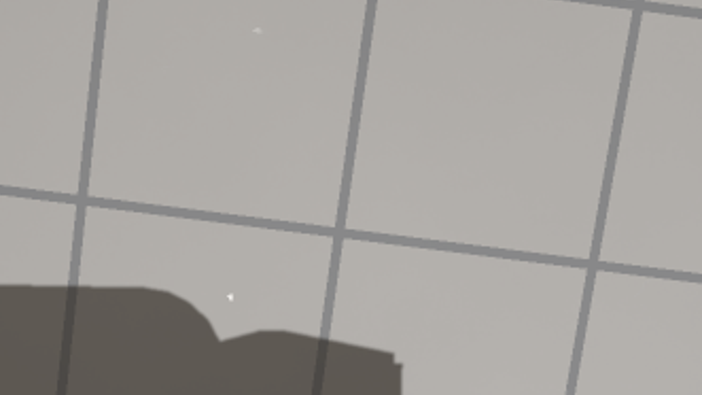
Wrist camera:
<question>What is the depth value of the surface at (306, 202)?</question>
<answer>15.6 centimeters.</answer>
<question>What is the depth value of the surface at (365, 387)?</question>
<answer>16.2 centimeters.</answer>
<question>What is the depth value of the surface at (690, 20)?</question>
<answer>16.2 centimeters.</answer>
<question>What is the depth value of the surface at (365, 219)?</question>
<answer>15.8 centimeters.</answer>
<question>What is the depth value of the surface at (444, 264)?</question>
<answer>16.1 centimeters.</answer>
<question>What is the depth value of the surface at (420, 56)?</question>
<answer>15.6 centimeters.</answer>
